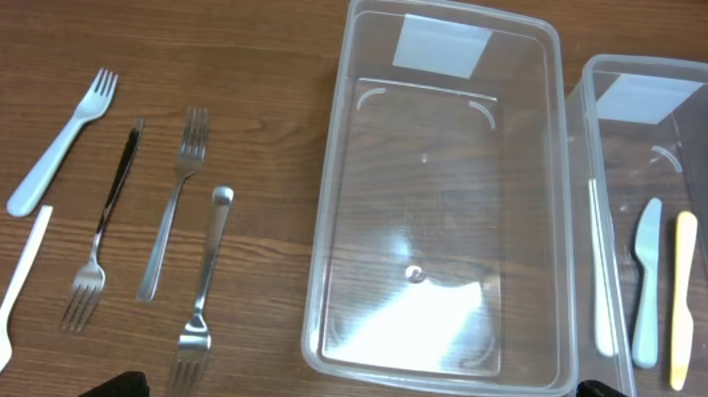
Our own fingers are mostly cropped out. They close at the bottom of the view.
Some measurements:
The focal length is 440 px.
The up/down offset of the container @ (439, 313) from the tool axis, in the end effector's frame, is 16 cm down.
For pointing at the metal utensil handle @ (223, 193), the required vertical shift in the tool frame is down.
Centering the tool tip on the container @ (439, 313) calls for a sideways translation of 7 cm right.
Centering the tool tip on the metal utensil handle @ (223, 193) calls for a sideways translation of 13 cm left.
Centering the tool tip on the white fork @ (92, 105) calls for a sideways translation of 26 cm left.
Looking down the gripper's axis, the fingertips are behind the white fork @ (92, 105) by 36 cm.
